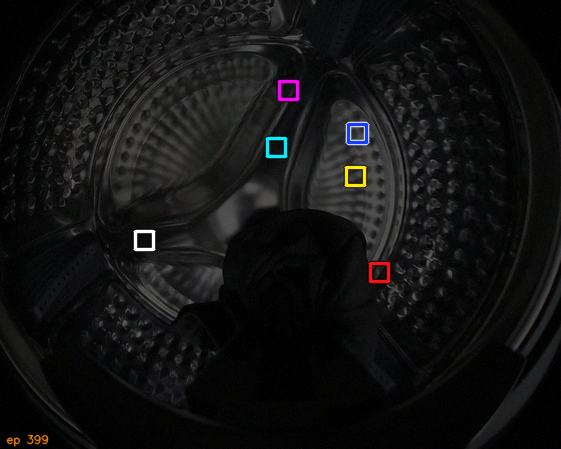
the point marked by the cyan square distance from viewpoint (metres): 0.152
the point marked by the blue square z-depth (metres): 0.193
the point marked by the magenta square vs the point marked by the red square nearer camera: point marked by the magenta square
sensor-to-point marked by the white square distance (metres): 0.167
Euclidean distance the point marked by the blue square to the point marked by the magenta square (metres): 0.118
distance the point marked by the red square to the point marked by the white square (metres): 0.388
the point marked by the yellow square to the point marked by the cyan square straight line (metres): 0.102
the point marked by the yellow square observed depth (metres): 0.172
